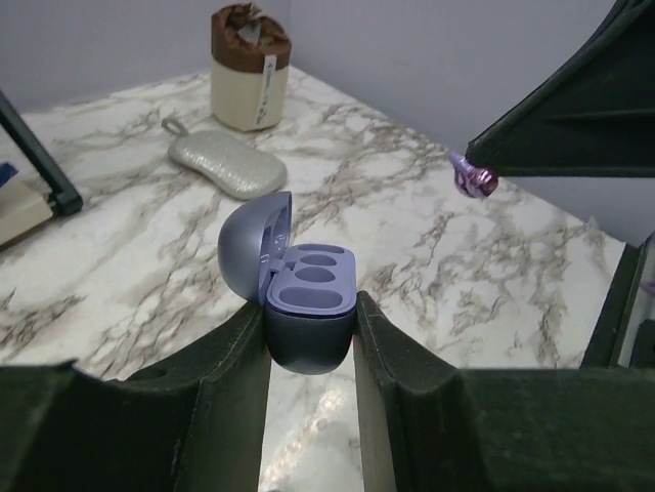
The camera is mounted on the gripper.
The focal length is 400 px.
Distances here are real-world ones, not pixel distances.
How far from the spot at <451, 77> is the spot at <148, 173>? Answer in a sentence.
The distance separating the spot at <148, 173> and the spot at <451, 77> is roughly 0.494 m.
Distance of the spot at <74, 177> relative to the spot at <246, 445>? Answer in a sentence.
The vector from the spot at <246, 445> to the spot at <74, 177> has a length of 0.465 m.
What's the distance between the spot at <162, 46> and the spot at <517, 158>? Answer in a sentence.
The Euclidean distance from the spot at <162, 46> to the spot at <517, 158> measures 0.643 m.
Depth reading at the spot at <162, 46>? Answer in a sentence.
The camera is separated from the spot at <162, 46> by 0.632 m.
Give the depth of the spot at <517, 158> relative to the camera. Answer in a sentence.
Along the camera's viewing axis, the spot at <517, 158> is 0.175 m out.
Between the spot at <9, 109> and the spot at <451, 77>, which is at greater depth? Answer in a sentence.
Seen from the camera, of the spot at <9, 109> and the spot at <451, 77> the further one is the spot at <451, 77>.
